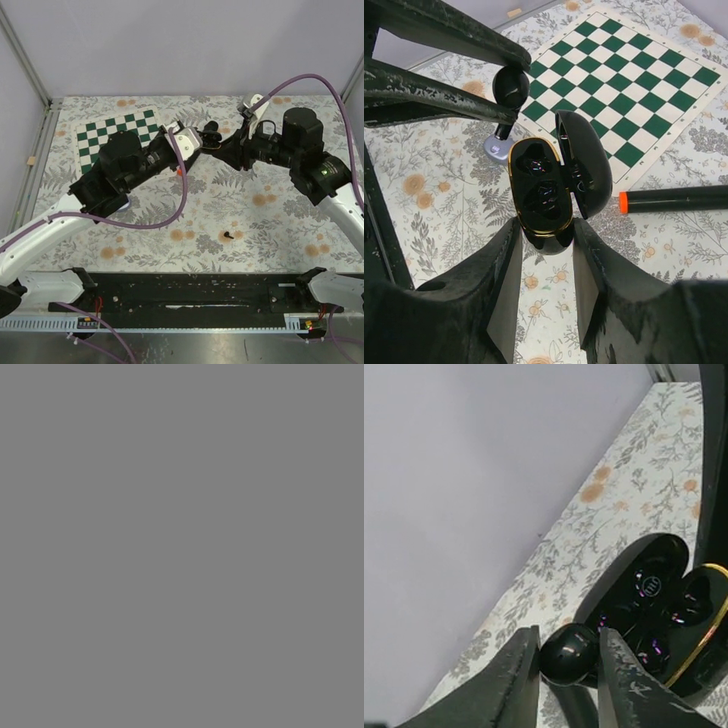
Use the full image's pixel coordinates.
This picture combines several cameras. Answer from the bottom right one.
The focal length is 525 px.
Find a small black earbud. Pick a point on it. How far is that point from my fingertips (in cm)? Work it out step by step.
Where the fingertips would meet: at (566, 641), depth: about 14.9 cm
Small black earbud: at (568, 658), depth: about 14.2 cm
Forward = object depth - fingertip depth = 14.2 - 14.9 = -0.7 cm
Right of the fingertips: about 0.0 cm
Down from the fingertips: about 0.4 cm
Straight-line distance = sqrt(forward^2 + right^2 + down^2) = sqrt((-0.7)^2 + 0.0^2 + 0.4^2) = 0.8 cm
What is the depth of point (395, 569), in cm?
65.3
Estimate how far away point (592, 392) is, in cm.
82.3
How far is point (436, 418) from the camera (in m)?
0.647
